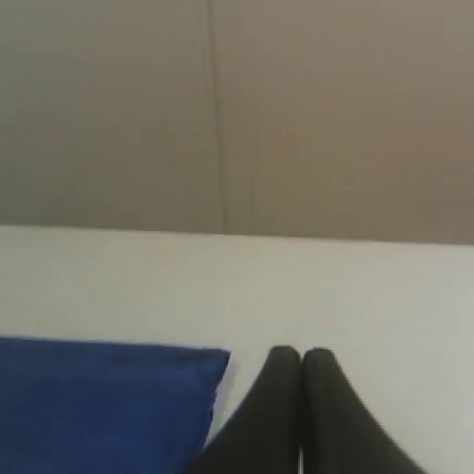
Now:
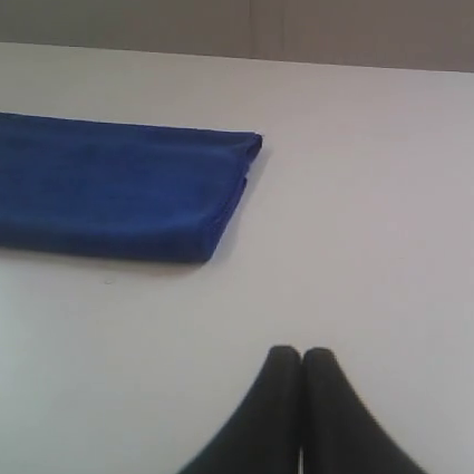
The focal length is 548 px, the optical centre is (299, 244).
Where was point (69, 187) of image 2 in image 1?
[29, 436]
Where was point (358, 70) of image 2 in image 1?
[323, 252]
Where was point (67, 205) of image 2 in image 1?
[25, 464]
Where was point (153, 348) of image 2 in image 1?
out of view
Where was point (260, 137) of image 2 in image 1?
[227, 354]
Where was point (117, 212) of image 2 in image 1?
[77, 471]
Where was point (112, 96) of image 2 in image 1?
[79, 297]
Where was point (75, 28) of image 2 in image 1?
[47, 202]
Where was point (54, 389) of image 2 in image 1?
out of view
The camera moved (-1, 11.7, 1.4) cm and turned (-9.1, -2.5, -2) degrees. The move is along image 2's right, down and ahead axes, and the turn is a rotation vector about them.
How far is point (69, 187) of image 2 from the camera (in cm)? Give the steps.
In image 1: (29, 436)
Lens distortion: small
With the camera's turn undone = (29, 436) rotated by (9.1, 2.5, 2) degrees = (63, 332)
Shift in y = 332 - 187 = 145 px
Pixels from centre = 332 - 244 = 88 px
Depth = (focal length * move down - pixels from centre * move ahead) / shift = (548 * 11.7 - 88 * 1.4) / 145 = (6411.6 - 123.2) / 145 = 6288.4 / 145 = 43.4 cm
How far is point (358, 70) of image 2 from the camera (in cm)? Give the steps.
In image 1: (323, 252)
Lens distortion: small
With the camera's turn undone = (323, 252) rotated by (9.1, 2.5, 2) degrees = (349, 166)
Shift in y = 166 - 70 = 96 px
Pixels from centre = 166 - 244 = -78 px
Depth = (focal length * move down - pixels from centre * move ahead) / shift = (548 * 11.7 - (-78) * 1.4) / 96 = (6411.6 - (-109.2)) / 96 = 6520.8 / 96 = 67.9 cm
